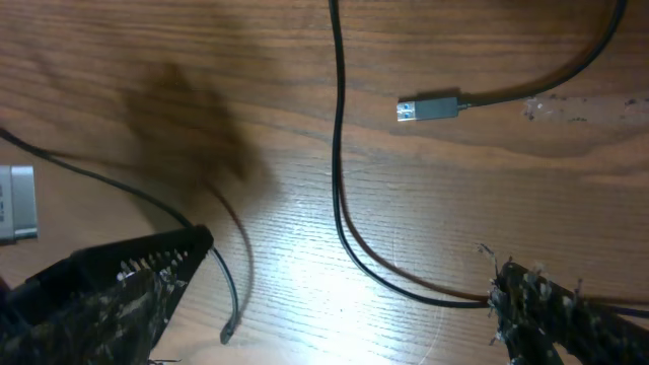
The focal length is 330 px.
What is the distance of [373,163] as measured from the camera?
0.794 feet

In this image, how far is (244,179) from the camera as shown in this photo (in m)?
0.270

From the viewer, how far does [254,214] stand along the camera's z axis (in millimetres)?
275

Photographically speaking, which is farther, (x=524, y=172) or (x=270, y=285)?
(x=270, y=285)

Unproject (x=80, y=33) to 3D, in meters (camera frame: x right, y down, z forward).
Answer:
(-0.206, -0.125, 0.278)

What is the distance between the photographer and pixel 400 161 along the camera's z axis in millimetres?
237

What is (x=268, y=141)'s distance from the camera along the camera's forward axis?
0.258 metres

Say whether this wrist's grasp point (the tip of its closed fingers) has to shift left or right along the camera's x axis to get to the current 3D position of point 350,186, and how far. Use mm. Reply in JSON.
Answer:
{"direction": "right", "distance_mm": 22}

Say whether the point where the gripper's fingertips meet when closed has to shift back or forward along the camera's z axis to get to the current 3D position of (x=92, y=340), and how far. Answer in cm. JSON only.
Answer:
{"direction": "back", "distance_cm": 2.7}

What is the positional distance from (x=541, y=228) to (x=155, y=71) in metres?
0.315

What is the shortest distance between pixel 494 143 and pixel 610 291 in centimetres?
12.9

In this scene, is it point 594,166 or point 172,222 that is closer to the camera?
point 594,166

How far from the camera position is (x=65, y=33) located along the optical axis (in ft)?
0.922

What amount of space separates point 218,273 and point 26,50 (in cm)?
26.5

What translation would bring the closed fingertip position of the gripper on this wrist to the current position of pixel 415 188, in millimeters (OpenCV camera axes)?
(68, -30, 144)

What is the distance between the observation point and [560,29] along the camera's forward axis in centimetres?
19.8

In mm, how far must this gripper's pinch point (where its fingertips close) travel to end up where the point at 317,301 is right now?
196

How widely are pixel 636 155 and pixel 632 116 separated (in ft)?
0.082

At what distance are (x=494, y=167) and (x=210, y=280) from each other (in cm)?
25.3

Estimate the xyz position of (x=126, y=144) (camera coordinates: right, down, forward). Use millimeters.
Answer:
(-174, -32, 290)

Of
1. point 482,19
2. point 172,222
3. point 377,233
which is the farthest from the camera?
point 172,222

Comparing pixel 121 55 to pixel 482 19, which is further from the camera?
pixel 121 55

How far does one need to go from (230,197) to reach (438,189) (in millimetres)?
166

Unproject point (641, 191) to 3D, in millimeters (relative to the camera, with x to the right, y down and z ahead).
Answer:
(201, 6, 205)

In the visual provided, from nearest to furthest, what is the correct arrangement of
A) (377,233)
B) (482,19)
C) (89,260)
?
(89,260) < (482,19) < (377,233)

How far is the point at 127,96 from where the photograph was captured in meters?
0.280

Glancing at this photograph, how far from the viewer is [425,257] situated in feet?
0.813
